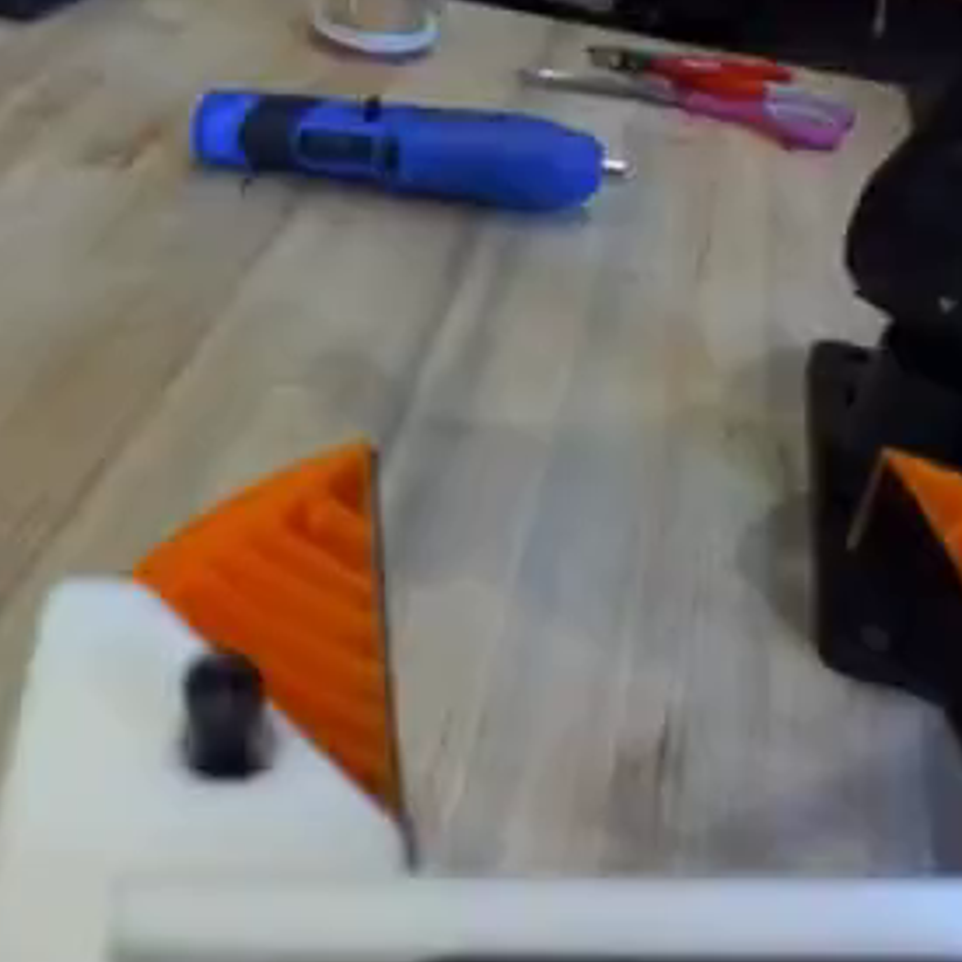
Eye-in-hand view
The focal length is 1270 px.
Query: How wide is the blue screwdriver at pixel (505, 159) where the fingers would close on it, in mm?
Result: 41 mm
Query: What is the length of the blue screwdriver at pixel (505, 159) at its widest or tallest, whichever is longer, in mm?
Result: 205 mm
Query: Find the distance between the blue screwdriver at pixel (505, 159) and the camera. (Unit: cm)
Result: 63.0 cm
